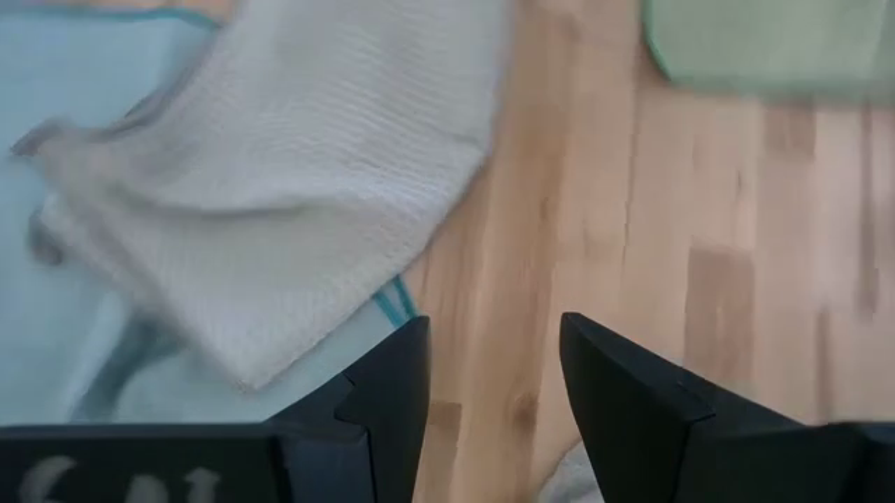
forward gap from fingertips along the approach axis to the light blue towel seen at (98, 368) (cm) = 10.3
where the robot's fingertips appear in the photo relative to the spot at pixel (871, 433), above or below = above
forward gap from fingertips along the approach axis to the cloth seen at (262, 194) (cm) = 15.9
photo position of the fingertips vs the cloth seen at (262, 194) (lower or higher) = lower
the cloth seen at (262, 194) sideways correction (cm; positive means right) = -12.0
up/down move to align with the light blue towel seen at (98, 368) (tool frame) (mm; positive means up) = -80
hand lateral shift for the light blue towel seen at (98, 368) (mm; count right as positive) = -196
